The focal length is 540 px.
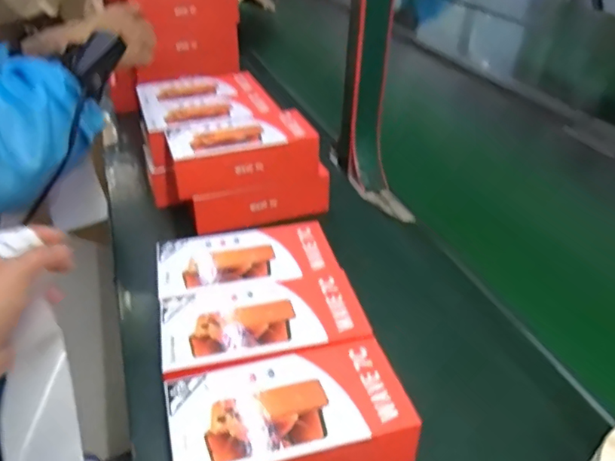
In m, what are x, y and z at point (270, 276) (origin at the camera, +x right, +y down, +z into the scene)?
(-0.039, 0.046, 0.536)

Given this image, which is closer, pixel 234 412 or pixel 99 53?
pixel 234 412

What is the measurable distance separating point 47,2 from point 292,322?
1618 mm

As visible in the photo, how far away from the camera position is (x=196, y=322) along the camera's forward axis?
0.48 m

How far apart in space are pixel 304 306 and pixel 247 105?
1.202 ft

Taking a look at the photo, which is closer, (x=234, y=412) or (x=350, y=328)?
(x=234, y=412)

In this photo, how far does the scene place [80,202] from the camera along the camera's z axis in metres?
0.77

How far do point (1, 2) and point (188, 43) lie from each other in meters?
1.28

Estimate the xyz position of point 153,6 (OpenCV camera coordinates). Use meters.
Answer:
(-0.250, -0.359, 0.864)

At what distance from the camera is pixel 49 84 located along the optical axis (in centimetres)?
47.9

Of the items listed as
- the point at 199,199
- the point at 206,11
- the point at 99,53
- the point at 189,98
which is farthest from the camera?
the point at 206,11

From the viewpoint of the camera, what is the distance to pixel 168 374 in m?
0.43

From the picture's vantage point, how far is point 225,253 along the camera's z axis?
1.856ft

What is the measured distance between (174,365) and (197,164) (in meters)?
0.28

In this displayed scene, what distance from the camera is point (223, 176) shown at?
2.162 ft

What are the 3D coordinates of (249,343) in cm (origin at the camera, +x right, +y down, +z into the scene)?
(-5.2, 9.7, 46.0)

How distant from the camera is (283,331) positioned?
47.1cm

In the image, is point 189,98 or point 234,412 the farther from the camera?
point 189,98

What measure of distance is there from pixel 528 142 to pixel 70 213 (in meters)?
2.07

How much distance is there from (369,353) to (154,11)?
68.5 centimetres

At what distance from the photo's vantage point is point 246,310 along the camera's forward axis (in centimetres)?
49.5

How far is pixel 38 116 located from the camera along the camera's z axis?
1.520 ft

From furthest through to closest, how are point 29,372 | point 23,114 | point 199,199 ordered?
point 199,199, point 23,114, point 29,372
